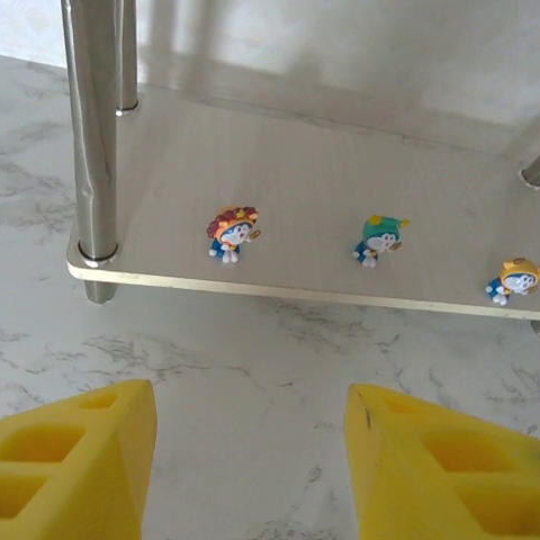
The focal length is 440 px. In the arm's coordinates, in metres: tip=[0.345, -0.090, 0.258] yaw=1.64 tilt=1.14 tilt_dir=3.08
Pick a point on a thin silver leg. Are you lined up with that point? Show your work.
Thin silver leg: pixel (88, 21)
Where the gripper would land if it went straight down: (150, 514)
Gap right in the picture ~ -0.067 m
Gap up in the picture ~ 0.147 m
Picture right, in the arm's axes = (cos(yaw), sin(yaw)) = (cos(1.64), sin(1.64)) = (-0.069, 0.998)
Picture up, in the arm's axes = (-sin(yaw), cos(yaw)) = (-0.998, -0.069)
Move = gap right * picture right + gap up * picture up = -0.067 * (-0.069, 0.998) + 0.147 * (-0.998, -0.069) = (-0.142, -0.077) m
Target = tip + move = (0.345, -0.090) + (-0.142, -0.077) = (0.203, -0.167) m
Distance to move = sqrt((-0.142)**2 + (-0.077)**2) = 0.162 m
Lined up (within 0.02 m)? 0.162 >= 0.02, so no
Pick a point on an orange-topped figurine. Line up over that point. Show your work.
Orange-topped figurine: pixel (231, 230)
Where the gripper would land if it went straight down: (150, 514)
Gap right in the picture ~ 0.023 m
Gap up in the picture ~ 0.167 m
Picture right, in the arm's axes = (cos(yaw), sin(yaw)) = (cos(1.64), sin(1.64)) = (-0.069, 0.998)
Picture up, in the arm's axes = (-sin(yaw), cos(yaw)) = (-0.998, -0.069)
Move = gap right * picture right + gap up * picture up = 0.023 * (-0.069, 0.998) + 0.167 * (-0.998, -0.069) = (-0.168, 0.011) m
Target = tip + move = (0.345, -0.090) + (-0.168, 0.011) = (0.177, -0.079) m
Distance to move = sqrt((-0.168)**2 + 0.011**2) = 0.168 m
Already lined up (within 0.02 m)? 0.168 >= 0.02, so no
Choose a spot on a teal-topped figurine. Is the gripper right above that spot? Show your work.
Teal-topped figurine: pixel (380, 231)
Where the gripper would land if it went straight down: (150, 514)
Gap right in the picture ~ 0.140 m
Gap up in the picture ~ 0.190 m
Picture right, in the arm's axes = (cos(yaw), sin(yaw)) = (cos(1.64), sin(1.64)) = (-0.069, 0.998)
Picture up, in the arm's axes = (-sin(yaw), cos(yaw)) = (-0.998, -0.069)
Move = gap right * picture right + gap up * picture up = 0.140 * (-0.069, 0.998) + 0.190 * (-0.998, -0.069) = (-0.199, 0.127) m
Target = tip + move = (0.345, -0.090) + (-0.199, 0.127) = (0.146, 0.037) m
Distance to move = sqrt((-0.199)**2 + 0.127**2) = 0.236 m
Lined up (within 0.02 m)? 0.236 >= 0.02, so no
